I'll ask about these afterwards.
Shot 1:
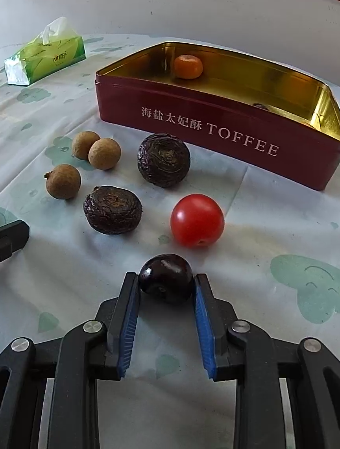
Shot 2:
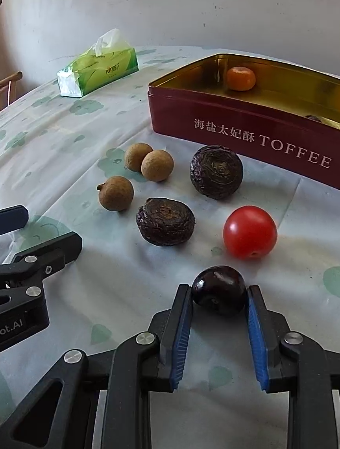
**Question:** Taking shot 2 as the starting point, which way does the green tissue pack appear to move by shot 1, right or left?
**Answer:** left

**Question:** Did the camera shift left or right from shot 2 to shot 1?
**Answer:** right

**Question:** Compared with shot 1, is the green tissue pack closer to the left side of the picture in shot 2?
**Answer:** no

